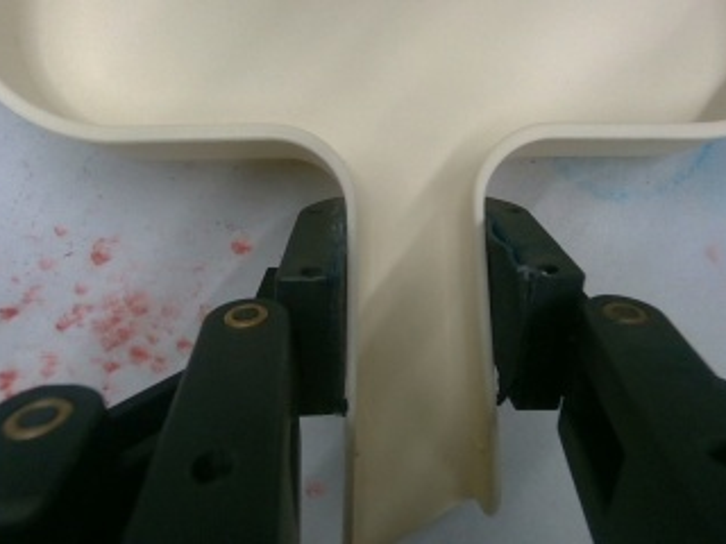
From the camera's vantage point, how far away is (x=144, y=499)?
4.3cm

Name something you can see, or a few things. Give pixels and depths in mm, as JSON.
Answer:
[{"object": "cream dustpan", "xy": [402, 78], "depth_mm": 105}, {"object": "white tabletop", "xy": [722, 298], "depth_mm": 115}]

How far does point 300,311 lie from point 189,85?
0.065 m

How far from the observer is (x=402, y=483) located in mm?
93

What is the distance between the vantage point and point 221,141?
87 mm

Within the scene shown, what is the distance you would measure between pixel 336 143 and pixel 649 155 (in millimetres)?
70

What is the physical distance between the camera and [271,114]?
10.6 cm

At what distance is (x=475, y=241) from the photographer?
0.088m

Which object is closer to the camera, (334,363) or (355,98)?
(334,363)

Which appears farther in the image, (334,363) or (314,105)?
(314,105)

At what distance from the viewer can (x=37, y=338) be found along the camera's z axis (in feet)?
0.381

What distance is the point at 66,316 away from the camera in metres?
0.116

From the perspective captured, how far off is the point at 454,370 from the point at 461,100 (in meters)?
0.057

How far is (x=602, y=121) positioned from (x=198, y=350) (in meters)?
0.094

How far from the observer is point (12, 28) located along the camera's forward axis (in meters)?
0.102

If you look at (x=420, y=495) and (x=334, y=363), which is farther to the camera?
(x=420, y=495)

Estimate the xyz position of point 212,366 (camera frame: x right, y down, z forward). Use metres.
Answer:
(-0.017, 0.011, 0.057)

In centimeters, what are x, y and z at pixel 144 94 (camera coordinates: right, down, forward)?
(-4.7, -3.8, 10.6)
